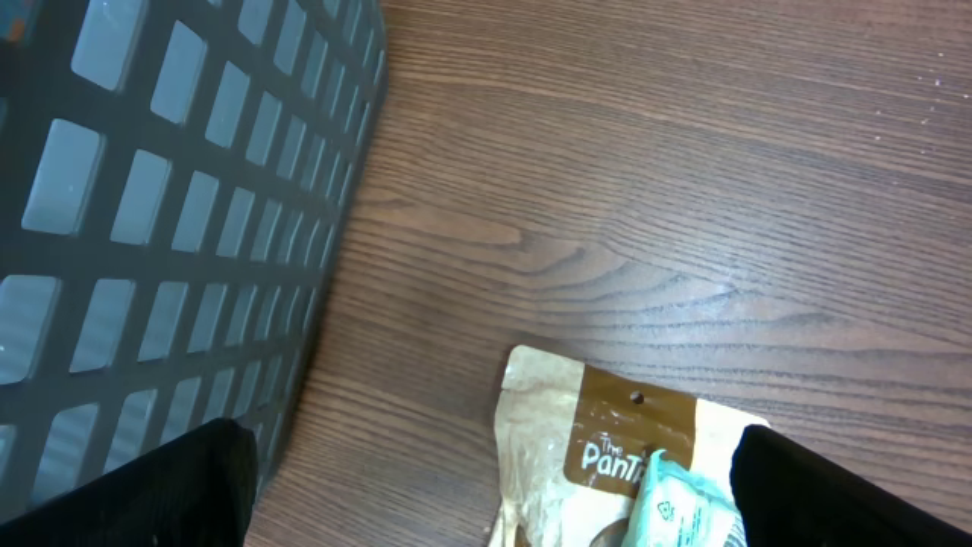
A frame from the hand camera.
- Relative to my fingertips, how far to the side is the brown snack bag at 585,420?
A. right 0.054 meters B. left 0.054 meters
- A
- Suppose you drive the end effector forward by 0.2 meters. Would you still come up short of the brown snack bag?
A. Yes B. No
- B
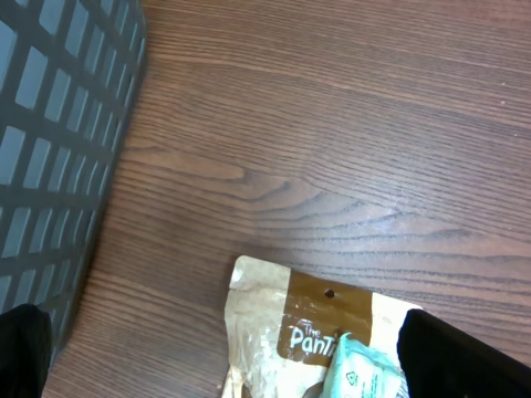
- Relative to my fingertips, how far to the side is the teal packet?
A. left 0.101 meters B. right 0.101 meters
- B
- Suppose you drive the end effector forward by 0.08 meters. Would you still come up short of the beige pouch?
A. Yes B. No
- A
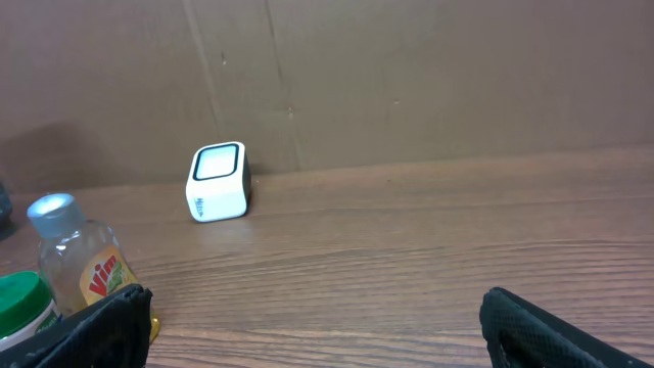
- Relative to my fingertips, how far to the side is the jar at 28,307?
A. left 0.259 meters B. right 0.259 meters
- A
- Suppose you drive the end effector forward by 0.3 meters. Would you still come up short of the jar at 28,307?
A. Yes B. No
- B
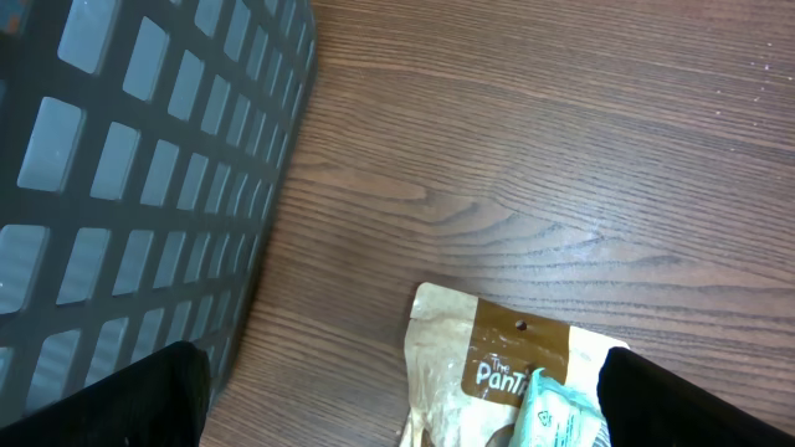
- Relative to my fingertips, how far to the side is the brown snack bag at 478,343?
A. right 0.054 meters B. left 0.054 meters
- A
- Suppose you drive the end effector forward by 0.29 meters. Would you still come up short of the brown snack bag?
A. No B. Yes
- A
